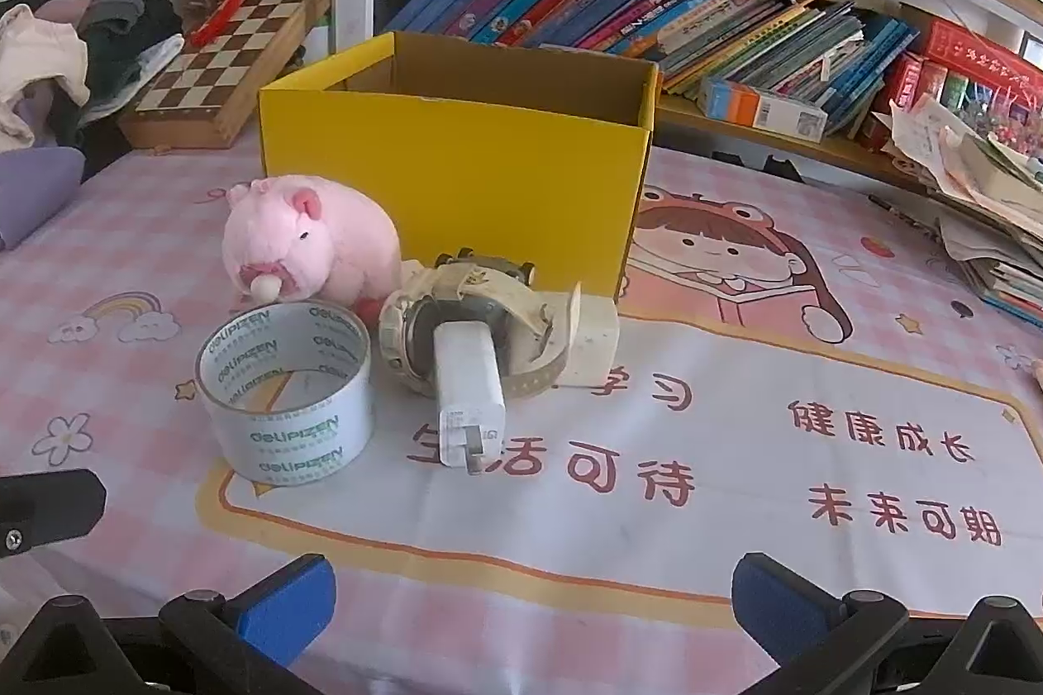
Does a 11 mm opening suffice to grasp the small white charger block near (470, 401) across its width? no
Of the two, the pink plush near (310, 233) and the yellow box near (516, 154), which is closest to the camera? the pink plush
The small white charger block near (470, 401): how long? around 68 mm
